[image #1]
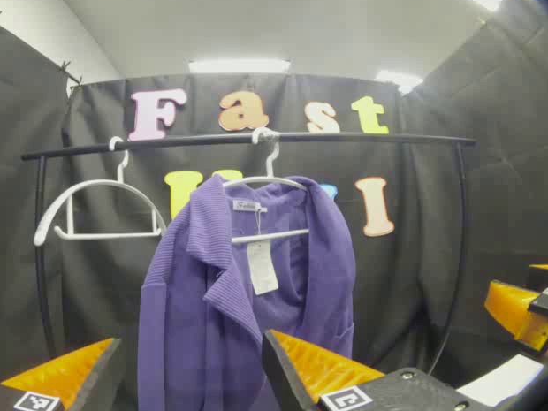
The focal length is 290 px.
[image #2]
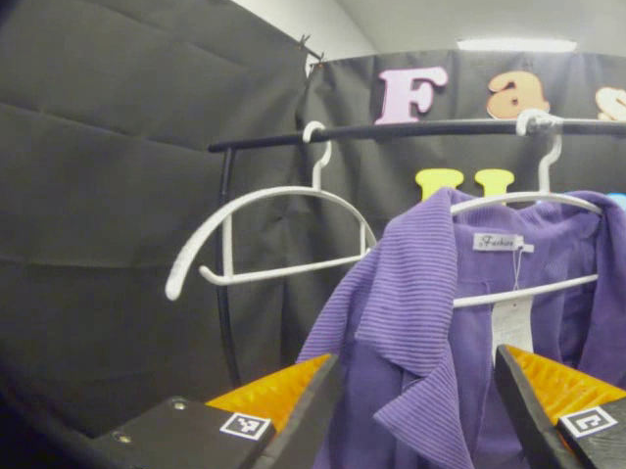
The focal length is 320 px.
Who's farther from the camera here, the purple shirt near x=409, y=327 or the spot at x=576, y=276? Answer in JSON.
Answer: {"value": "spot at x=576, y=276"}
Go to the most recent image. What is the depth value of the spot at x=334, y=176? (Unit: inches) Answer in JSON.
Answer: {"value_in": 46.4}
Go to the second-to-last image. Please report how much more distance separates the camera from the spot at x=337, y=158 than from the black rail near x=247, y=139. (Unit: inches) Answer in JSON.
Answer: {"value_in": 29.9}
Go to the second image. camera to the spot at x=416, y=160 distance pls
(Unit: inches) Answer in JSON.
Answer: {"value_in": 40.1}
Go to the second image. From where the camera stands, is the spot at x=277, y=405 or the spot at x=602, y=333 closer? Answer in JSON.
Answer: {"value": "spot at x=277, y=405"}
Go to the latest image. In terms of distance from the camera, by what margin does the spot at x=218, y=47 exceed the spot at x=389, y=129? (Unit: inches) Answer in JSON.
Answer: {"value_in": 25.1}
